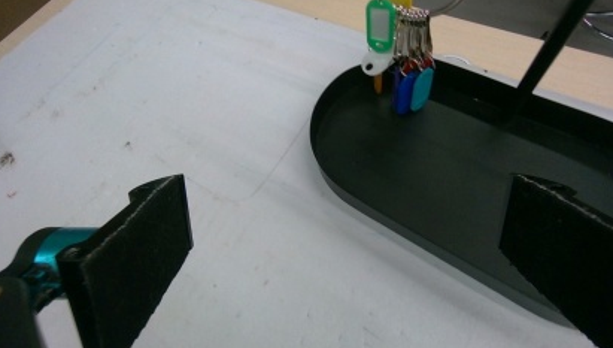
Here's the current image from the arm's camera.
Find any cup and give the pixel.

No cup in view, so I can't say.

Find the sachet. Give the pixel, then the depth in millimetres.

There isn't a sachet in this view.

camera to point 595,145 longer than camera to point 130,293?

Yes.

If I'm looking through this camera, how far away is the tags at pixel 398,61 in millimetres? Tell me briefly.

Depth: 265 mm.

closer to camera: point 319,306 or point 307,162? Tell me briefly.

I'd say point 319,306.

